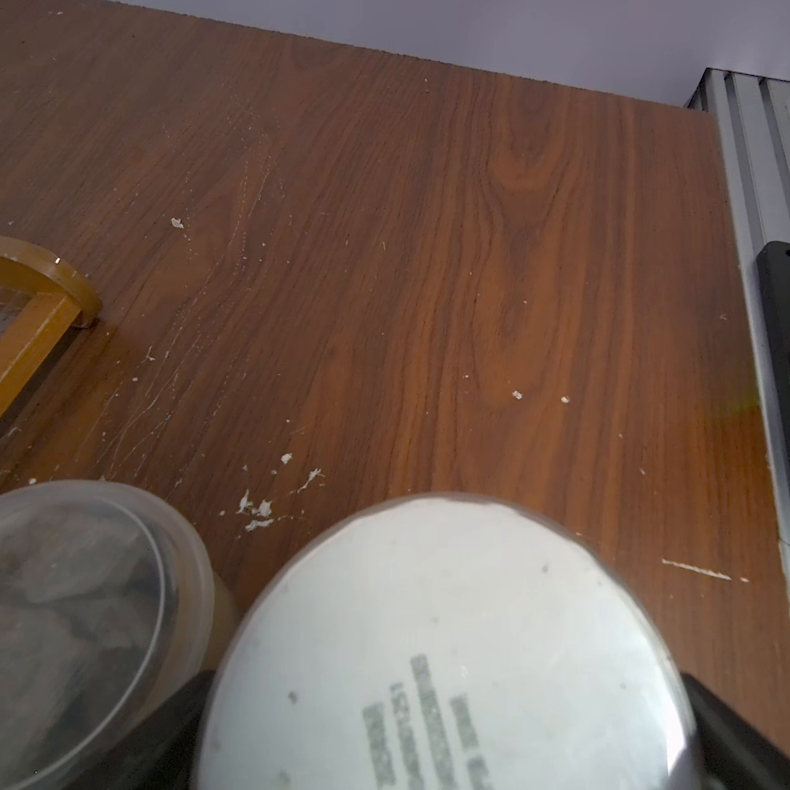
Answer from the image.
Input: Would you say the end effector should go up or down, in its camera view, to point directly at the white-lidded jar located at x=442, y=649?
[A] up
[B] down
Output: A
